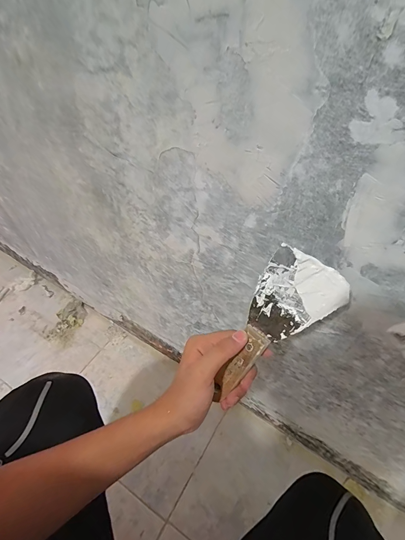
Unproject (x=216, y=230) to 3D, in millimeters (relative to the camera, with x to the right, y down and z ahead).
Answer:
(18, -52, 383)

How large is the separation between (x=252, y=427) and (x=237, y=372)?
51.8 centimetres

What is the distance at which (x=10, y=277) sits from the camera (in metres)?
1.007

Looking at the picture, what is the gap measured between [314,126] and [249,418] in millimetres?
720

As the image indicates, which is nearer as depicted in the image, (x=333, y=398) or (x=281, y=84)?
(x=281, y=84)

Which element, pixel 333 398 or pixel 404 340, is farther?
pixel 333 398

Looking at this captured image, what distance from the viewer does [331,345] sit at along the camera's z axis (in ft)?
1.342

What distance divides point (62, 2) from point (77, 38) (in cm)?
2.9

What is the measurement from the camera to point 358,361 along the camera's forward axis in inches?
15.68

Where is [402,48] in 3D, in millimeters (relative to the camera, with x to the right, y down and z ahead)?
(124, -137, 183)

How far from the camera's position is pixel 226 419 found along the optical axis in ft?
2.491

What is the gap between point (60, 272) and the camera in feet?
2.931

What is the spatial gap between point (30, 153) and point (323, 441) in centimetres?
83.3

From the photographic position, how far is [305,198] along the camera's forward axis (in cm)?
28.6

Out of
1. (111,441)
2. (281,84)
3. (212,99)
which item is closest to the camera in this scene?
(281,84)

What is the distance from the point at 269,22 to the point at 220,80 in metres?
0.057

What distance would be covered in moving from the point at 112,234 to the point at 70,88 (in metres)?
0.241

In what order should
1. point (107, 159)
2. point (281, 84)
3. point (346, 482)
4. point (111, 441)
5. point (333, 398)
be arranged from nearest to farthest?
point (281, 84) → point (111, 441) → point (107, 159) → point (333, 398) → point (346, 482)

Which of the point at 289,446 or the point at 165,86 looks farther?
the point at 289,446

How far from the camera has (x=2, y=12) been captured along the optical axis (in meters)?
0.325

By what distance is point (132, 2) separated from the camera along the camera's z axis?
25.3 centimetres

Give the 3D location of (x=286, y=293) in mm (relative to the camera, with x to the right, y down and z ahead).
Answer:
(85, 24, 301)

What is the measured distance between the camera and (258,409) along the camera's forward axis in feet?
2.441
